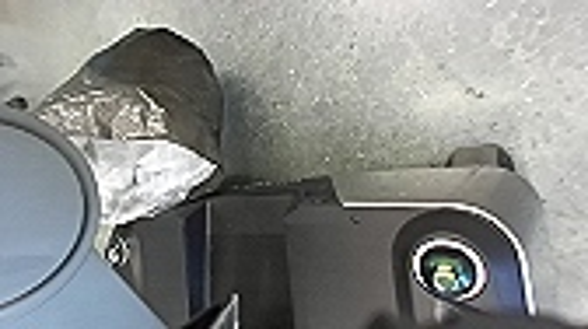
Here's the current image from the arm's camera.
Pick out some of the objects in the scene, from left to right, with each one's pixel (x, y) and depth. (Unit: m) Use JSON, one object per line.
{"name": "gray round plastic object", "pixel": [50, 271], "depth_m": 0.178}
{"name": "black projector", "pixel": [358, 250], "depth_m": 0.318}

